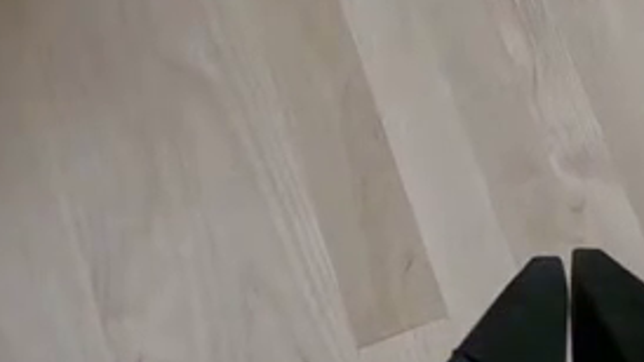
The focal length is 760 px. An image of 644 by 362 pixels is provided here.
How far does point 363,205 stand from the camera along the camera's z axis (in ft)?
1.190

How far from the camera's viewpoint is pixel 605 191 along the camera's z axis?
16.47 inches

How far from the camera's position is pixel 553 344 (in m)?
0.073

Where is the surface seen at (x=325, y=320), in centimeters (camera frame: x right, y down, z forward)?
(0.3, 6.0, 33.8)

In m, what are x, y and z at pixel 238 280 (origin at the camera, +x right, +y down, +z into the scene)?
(-0.032, 0.041, 0.331)

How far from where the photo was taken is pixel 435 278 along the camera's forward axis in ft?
1.189

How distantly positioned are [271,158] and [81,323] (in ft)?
0.332

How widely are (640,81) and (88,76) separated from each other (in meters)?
0.320

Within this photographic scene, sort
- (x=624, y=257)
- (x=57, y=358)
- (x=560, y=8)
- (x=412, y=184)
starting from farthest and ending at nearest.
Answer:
(x=560, y=8) → (x=624, y=257) → (x=412, y=184) → (x=57, y=358)

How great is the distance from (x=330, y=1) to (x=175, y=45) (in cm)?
8.3

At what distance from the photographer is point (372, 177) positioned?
369mm

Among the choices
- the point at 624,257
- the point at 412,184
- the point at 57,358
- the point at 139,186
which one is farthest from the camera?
the point at 624,257

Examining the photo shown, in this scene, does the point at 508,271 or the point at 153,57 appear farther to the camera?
the point at 508,271

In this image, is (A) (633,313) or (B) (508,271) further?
(B) (508,271)

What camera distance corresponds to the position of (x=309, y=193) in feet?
1.165

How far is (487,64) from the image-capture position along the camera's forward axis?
0.417 m

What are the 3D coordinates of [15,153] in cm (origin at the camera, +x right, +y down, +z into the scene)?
(-11.2, -1.1, 31.9)

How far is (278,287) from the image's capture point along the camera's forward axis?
335 millimetres

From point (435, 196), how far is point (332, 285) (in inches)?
2.83

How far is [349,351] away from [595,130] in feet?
0.670

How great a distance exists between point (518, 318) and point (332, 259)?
0.269 metres

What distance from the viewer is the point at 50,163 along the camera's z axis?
322 millimetres

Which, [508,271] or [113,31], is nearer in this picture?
[113,31]
